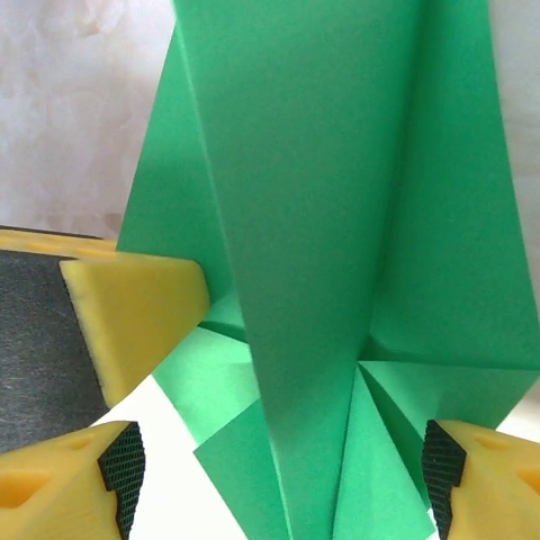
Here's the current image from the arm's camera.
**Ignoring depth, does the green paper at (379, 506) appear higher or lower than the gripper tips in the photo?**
Lower.

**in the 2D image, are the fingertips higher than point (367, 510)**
Yes.

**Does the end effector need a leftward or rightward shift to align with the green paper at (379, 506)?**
Right.

